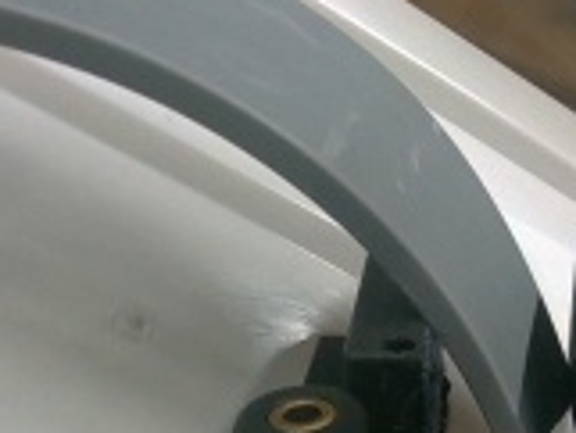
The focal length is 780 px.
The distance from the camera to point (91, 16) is 7.2 centimeters.
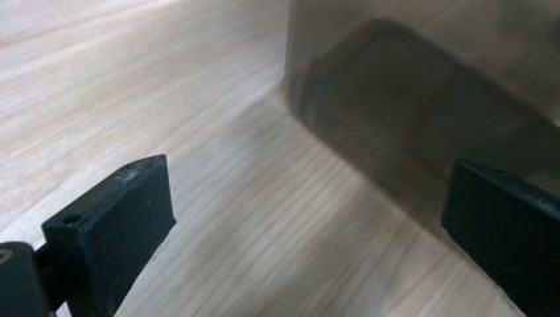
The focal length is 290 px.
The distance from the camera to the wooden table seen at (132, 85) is 15.2 centimeters.
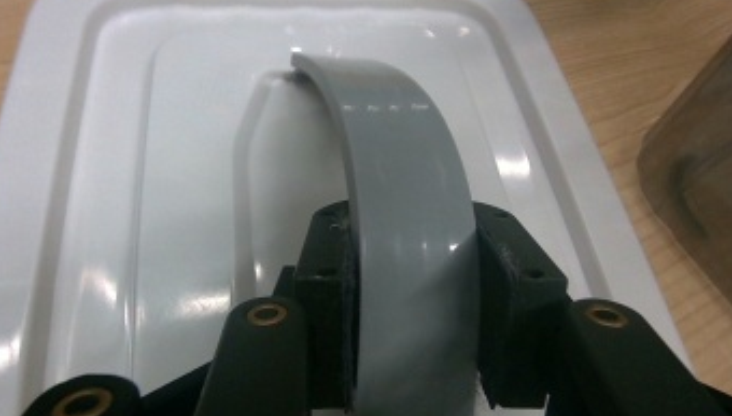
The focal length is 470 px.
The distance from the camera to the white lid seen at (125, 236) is 13.0 centimeters.
